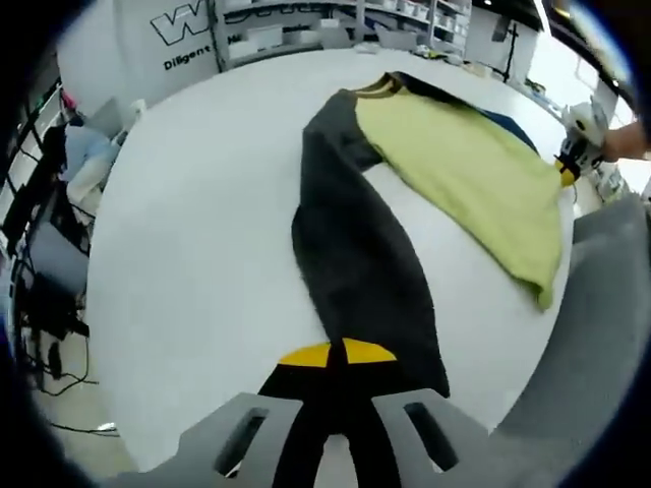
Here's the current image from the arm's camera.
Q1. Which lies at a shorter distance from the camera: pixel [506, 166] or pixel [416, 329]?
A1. pixel [416, 329]

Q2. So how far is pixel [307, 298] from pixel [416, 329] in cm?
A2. 7.5

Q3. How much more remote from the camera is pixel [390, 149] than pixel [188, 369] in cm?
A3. 11.0

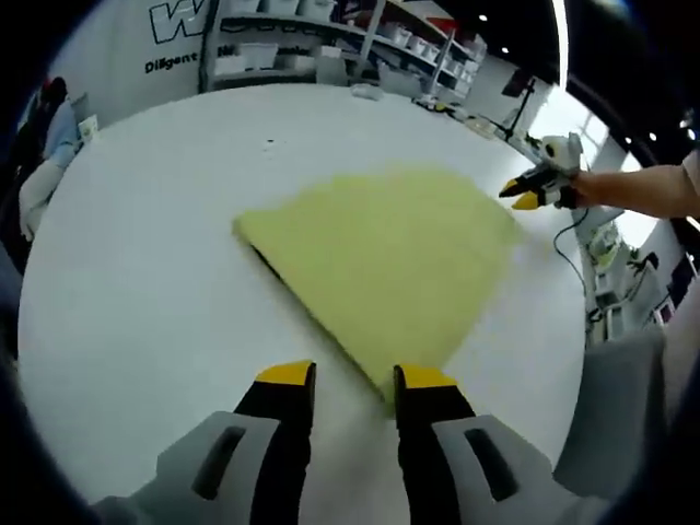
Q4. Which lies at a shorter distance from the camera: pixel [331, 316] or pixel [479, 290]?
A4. pixel [331, 316]

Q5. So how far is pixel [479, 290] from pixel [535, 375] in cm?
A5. 12.0

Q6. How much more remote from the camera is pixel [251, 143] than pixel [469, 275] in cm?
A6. 7.5

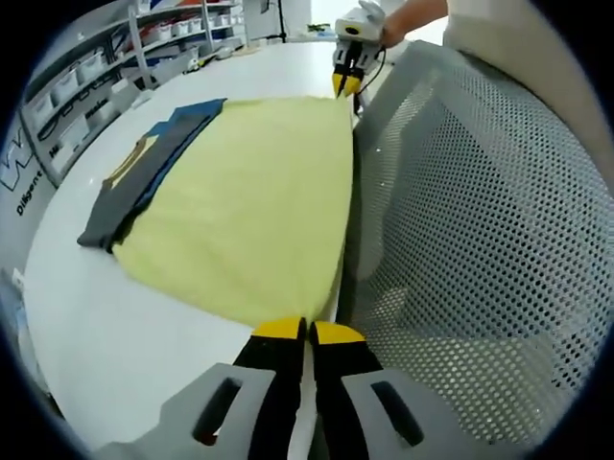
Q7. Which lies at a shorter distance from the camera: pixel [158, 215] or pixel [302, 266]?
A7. pixel [302, 266]

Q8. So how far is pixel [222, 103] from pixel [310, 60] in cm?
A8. 50.5

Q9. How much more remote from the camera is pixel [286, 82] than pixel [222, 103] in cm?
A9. 8.1

